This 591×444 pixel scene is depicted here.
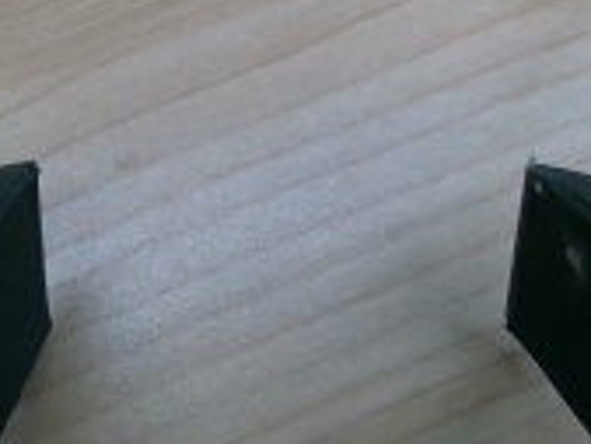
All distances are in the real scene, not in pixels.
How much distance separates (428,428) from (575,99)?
0.063 meters

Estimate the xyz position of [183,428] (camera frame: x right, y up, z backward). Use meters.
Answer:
(-0.015, -0.028, -0.103)

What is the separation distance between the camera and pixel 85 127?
12.1cm

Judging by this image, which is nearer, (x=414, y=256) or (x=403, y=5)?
(x=414, y=256)

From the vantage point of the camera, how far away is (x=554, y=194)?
0.087 meters

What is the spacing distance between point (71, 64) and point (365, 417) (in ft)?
0.244

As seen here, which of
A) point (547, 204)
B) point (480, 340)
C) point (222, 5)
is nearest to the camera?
point (547, 204)

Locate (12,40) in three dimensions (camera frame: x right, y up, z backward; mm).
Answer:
(-50, 32, -127)

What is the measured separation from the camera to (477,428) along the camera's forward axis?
0.108m

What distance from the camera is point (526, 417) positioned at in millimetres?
110

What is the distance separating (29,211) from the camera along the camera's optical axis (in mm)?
83

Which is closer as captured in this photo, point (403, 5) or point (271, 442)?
point (271, 442)

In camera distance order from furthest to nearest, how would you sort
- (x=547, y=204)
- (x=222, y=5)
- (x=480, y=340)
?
1. (x=222, y=5)
2. (x=480, y=340)
3. (x=547, y=204)

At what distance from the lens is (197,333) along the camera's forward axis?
0.358 ft

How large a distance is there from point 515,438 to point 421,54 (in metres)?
0.065

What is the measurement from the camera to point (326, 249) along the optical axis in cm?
11.7

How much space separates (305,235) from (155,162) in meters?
0.027

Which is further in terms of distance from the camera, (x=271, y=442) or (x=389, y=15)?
(x=389, y=15)

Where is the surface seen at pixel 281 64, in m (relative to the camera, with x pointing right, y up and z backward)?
(-0.003, 0.027, -0.131)

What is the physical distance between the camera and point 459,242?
12.0cm

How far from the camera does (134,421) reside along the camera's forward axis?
0.338 feet

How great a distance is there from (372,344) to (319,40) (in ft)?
0.179

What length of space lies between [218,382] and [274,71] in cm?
5.4
